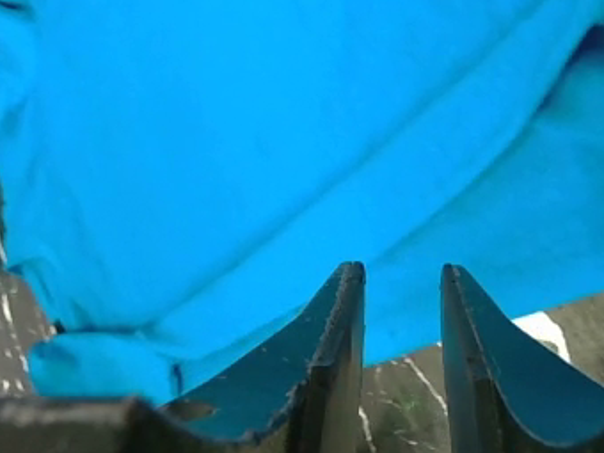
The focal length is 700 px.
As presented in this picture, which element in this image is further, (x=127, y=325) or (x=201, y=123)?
(x=127, y=325)

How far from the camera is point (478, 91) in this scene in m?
0.256

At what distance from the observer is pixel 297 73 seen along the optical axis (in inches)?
13.21

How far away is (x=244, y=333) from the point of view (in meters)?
0.404

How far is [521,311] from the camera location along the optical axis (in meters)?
0.259

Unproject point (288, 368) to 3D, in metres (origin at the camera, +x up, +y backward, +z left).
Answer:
(-0.018, -0.092, 0.001)

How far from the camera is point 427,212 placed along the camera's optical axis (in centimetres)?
28.6

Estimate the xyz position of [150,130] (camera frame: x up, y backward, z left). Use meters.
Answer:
(0.060, -0.450, 0.093)

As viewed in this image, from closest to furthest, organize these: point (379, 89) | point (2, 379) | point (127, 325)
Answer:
1. point (379, 89)
2. point (127, 325)
3. point (2, 379)

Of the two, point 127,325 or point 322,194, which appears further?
point 127,325

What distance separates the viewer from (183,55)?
0.406 meters

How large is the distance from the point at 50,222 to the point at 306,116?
0.320 meters

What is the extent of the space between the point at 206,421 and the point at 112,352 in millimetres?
474

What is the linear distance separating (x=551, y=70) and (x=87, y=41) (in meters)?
0.354

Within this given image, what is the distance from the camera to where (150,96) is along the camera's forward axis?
1.449 ft

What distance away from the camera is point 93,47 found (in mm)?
481

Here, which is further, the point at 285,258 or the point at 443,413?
the point at 285,258

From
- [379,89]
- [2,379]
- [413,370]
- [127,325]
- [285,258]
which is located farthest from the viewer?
[2,379]

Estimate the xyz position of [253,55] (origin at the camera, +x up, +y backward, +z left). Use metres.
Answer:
(0.087, -0.358, 0.024)

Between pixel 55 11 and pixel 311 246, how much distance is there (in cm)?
28.8

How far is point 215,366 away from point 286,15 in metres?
0.219

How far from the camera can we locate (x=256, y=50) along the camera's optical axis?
1.167ft

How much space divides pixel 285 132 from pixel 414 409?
0.148 meters
